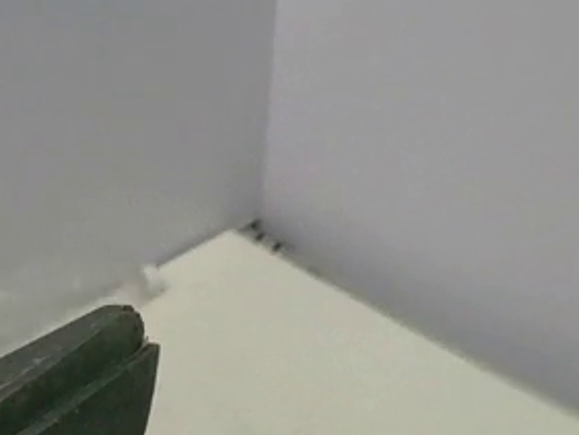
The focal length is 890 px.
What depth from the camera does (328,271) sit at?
1119 mm

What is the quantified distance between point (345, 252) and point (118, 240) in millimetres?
270

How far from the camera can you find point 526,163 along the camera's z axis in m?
0.88

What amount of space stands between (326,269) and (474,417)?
0.32m

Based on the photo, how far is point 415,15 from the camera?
35.55 inches

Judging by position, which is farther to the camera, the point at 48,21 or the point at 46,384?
the point at 48,21

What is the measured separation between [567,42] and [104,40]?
42.9 cm

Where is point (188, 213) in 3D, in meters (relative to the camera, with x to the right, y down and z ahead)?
(-0.112, -0.005, 1.057)

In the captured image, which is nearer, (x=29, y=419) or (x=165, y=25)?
(x=29, y=419)

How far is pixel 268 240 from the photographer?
115.2 centimetres

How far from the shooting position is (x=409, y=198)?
0.99 m

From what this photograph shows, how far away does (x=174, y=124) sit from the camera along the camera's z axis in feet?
3.20

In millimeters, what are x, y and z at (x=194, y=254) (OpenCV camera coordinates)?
(-107, 43, 1068)

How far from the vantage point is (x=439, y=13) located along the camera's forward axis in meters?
0.88

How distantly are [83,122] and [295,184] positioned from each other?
12.16 inches

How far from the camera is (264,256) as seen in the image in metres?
1.08

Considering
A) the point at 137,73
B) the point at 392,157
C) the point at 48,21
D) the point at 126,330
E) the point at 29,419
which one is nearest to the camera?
the point at 29,419

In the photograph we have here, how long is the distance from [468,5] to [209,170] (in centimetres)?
36.0

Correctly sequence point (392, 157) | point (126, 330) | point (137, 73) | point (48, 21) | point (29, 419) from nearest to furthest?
point (29, 419), point (126, 330), point (48, 21), point (137, 73), point (392, 157)

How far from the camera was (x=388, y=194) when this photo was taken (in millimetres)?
1010

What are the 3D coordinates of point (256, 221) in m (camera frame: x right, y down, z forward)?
(-0.039, 0.005, 1.164)

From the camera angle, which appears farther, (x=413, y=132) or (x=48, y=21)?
(x=413, y=132)

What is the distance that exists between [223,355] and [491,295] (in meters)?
0.29
